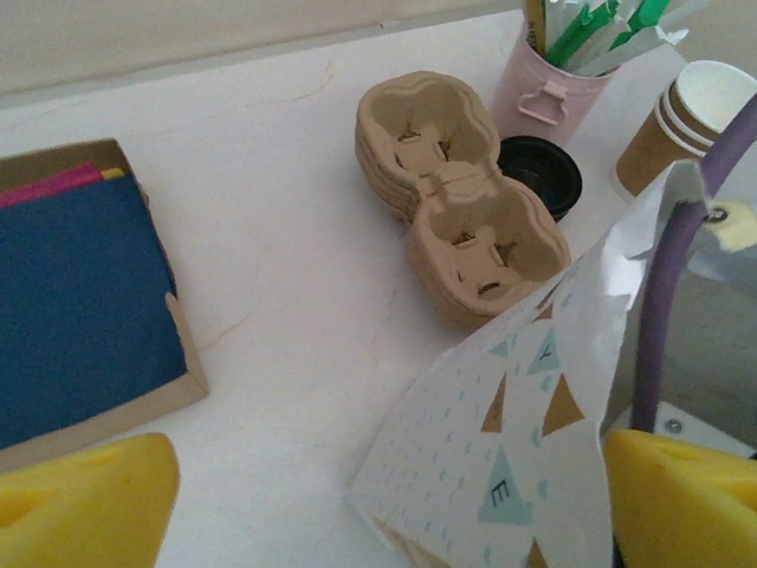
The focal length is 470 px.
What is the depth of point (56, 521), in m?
0.063
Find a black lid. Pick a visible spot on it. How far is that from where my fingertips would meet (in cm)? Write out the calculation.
Where the fingertips would meet: pixel (387, 456), depth ~ 9.4 cm
Black lid: pixel (532, 160), depth ~ 44.2 cm
Forward = object depth - fingertip depth = 44.2 - 9.4 = 34.8 cm
Right of the fingertips ~ 14.5 cm
Down from the fingertips ~ -15.2 cm
Straight-line distance = sqrt(forward**2 + right**2 + down**2) = sqrt(34.8**2 + 14.5**2 + (-15.2)**2) = 40.6 cm
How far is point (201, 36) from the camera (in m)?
0.496
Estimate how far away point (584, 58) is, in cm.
35.8
